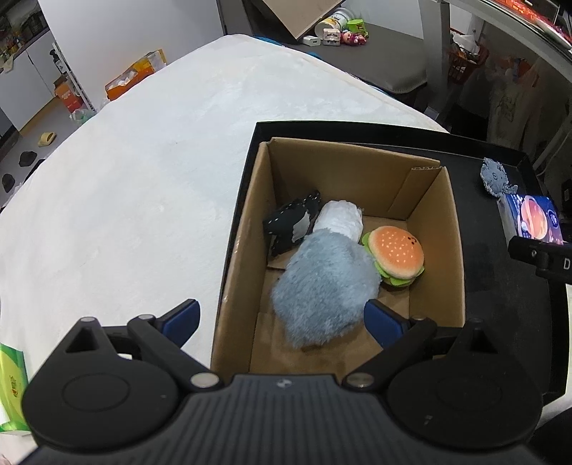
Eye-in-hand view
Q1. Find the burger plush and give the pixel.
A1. <395, 256>

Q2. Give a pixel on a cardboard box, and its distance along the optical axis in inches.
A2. <450, 229>, 6 inches

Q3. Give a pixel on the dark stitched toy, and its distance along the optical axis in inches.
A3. <291, 224>, 8 inches

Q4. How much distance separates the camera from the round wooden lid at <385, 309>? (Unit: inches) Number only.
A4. not in view

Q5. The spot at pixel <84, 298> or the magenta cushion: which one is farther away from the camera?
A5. not in view

